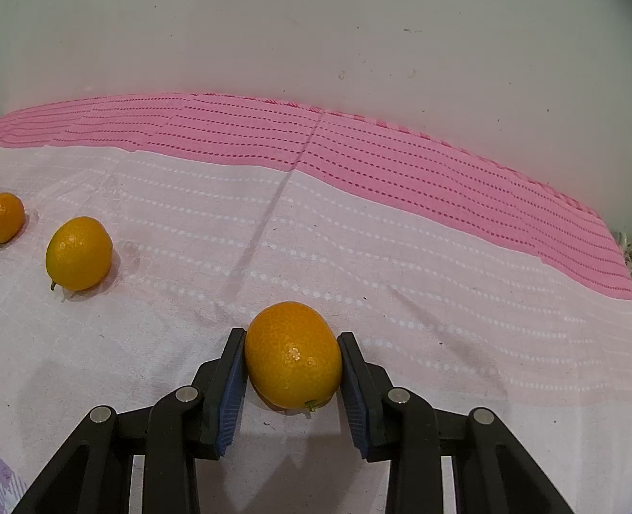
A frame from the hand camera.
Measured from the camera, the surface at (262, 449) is 9.2 cm away.
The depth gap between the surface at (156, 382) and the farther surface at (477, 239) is 10.4 cm.
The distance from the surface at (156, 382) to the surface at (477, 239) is 22.7 cm.
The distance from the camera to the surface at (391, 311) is 14.5 cm.
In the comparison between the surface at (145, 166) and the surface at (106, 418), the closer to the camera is the surface at (106, 418).
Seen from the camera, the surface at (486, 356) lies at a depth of 13.6 cm.
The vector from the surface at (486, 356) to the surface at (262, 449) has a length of 12.4 cm.
